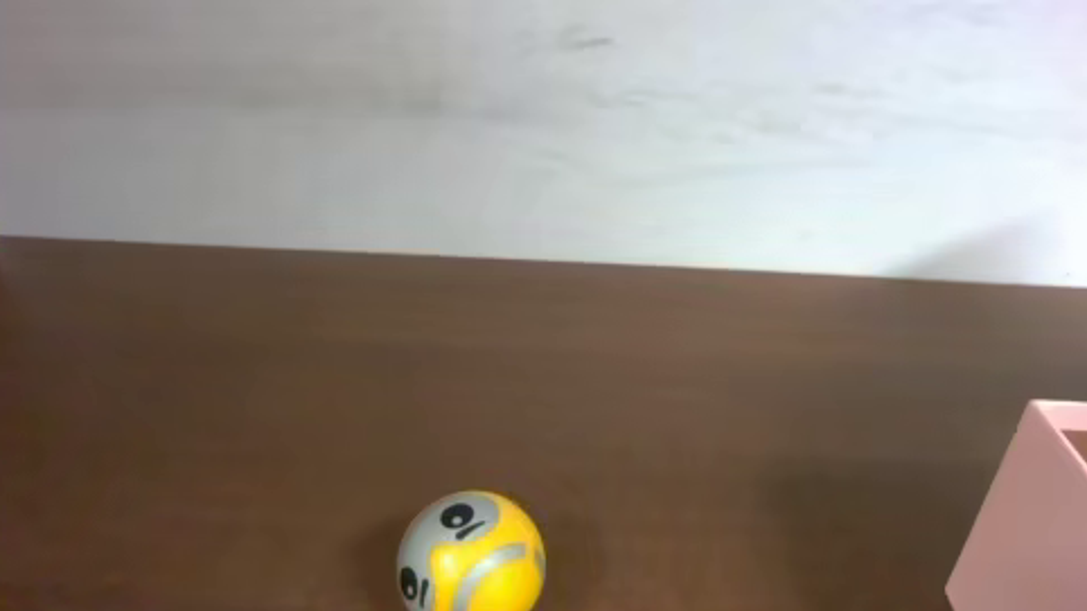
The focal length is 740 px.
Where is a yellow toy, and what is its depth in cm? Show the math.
Pixel: (472, 551)
Opposite edges: (398, 567), (544, 567)
Apparent size = 544 - 398 = 146 px
True size ≈ 5.7 cm
Distance from the camera = focal length × true size / apparent size = 740 × 5.7 / 146 = 28.9 cm
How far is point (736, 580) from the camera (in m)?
0.329
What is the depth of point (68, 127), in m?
0.589
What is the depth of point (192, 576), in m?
0.323
